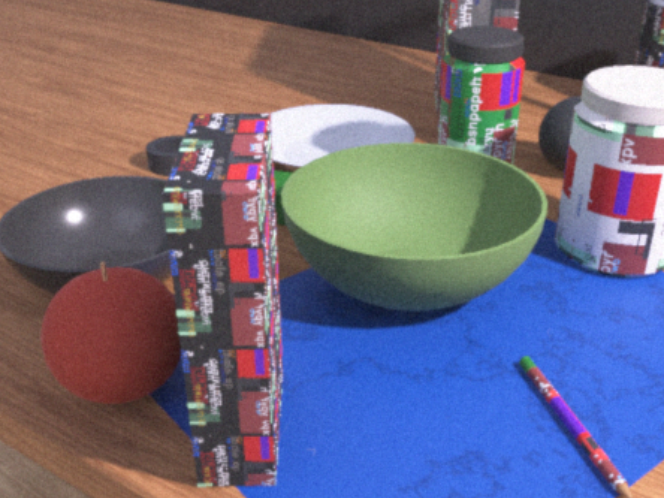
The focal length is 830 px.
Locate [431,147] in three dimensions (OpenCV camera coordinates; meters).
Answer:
(0.073, -0.075, 0.608)

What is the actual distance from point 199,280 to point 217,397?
6.2cm

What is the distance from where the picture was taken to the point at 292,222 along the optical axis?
1.666 ft

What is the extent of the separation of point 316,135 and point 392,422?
40.4 centimetres

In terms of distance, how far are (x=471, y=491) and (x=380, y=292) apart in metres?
0.134

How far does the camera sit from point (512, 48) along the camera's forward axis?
0.604 metres

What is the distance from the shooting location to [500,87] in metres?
0.612

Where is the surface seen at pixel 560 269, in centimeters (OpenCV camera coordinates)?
(16.1, 1.5, 57.8)

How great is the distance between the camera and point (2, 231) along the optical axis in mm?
543

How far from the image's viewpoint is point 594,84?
537mm

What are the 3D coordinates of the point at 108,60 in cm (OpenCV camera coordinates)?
(-27.2, -22.9, 101.2)

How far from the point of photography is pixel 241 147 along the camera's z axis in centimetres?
36.2

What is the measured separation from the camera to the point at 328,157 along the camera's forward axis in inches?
23.30

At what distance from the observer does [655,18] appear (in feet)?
2.518

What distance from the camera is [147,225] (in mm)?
608
